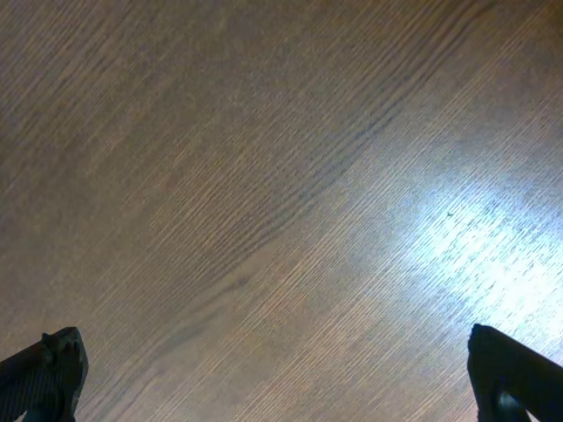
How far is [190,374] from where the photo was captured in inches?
11.41

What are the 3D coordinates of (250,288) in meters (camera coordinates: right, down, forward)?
(-0.024, 0.059, 0.286)

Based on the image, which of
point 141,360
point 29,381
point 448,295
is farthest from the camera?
point 448,295

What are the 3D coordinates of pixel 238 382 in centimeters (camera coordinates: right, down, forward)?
(-3.4, 13.4, 29.6)

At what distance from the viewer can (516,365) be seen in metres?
0.08

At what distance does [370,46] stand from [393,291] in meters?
0.18

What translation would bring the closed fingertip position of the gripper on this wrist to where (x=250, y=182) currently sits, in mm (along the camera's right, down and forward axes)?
(-19, -55, 178)

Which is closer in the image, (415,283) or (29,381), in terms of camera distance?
(29,381)

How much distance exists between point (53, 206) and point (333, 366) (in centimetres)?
24.1

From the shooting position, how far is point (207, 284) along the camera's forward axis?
28.1cm

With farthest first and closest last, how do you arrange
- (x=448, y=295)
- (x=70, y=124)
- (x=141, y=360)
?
(x=448, y=295)
(x=141, y=360)
(x=70, y=124)

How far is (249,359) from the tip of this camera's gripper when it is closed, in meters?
0.22

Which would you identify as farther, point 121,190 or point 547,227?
point 547,227

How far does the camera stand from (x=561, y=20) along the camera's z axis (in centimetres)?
28.4

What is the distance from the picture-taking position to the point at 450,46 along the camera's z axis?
0.28 meters

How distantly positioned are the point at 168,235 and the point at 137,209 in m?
0.03

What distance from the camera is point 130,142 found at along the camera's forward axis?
0.26 m

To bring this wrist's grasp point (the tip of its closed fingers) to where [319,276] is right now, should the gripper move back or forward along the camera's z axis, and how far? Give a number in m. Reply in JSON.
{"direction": "forward", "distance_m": 0.196}

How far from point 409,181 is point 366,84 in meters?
0.08

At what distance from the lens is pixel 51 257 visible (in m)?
0.26

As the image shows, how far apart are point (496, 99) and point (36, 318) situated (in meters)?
0.38

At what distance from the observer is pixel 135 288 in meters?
0.27

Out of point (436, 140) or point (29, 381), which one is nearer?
point (29, 381)

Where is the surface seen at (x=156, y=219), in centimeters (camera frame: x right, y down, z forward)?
(-8.9, 0.6, 26.9)

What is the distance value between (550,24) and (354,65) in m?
0.15

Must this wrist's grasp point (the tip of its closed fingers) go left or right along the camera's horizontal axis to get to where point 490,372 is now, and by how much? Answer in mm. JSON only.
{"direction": "right", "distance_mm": 51}

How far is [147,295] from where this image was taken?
27.6 cm
